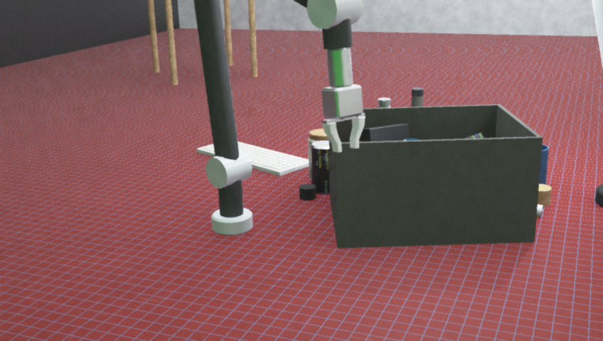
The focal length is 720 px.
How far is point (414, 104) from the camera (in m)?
1.820
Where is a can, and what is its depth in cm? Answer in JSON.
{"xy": [320, 166], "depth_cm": 173.9}
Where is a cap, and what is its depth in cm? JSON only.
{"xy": [307, 192], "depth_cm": 171.9}
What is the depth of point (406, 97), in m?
2.819
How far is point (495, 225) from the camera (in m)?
1.442
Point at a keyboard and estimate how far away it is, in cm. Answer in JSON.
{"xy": [265, 159], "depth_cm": 200.7}
